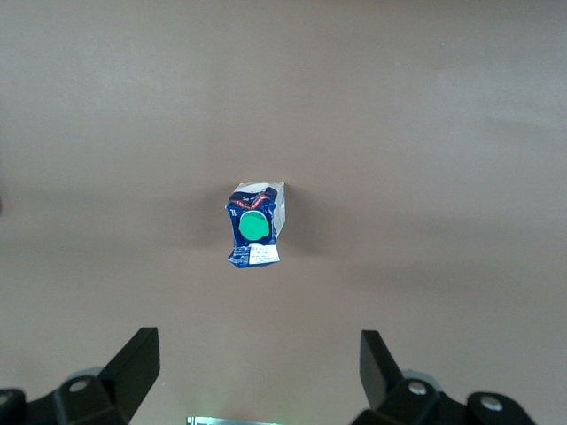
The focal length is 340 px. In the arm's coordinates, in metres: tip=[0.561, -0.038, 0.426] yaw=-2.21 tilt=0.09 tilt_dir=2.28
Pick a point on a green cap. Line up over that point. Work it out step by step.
Green cap: pixel (252, 226)
Where the gripper would land: (280, 210)
Offset right in the picture ≈ -0.028 m
Offset up in the picture ≈ 0.001 m
Picture right, in the arm's axes = (cos(yaw), sin(yaw)) = (cos(-2.21), sin(-2.21)) = (-0.597, -0.803)
Picture up, in the arm's axes = (-sin(yaw), cos(yaw)) = (0.803, -0.597)
Move = offset right × picture right + offset up × picture up = -0.028 × (-0.597, -0.803) + 0.001 × (0.803, -0.597) = (0.018, 0.022) m
Goal = tip + move = (0.561, -0.038) + (0.018, 0.022) = (0.579, -0.016) m
Length of the move = √(0.018² + 0.022²) = 0.028 m
Lined up before moving (within 0.02 m)? 0.028 ≥ 0.02, so no
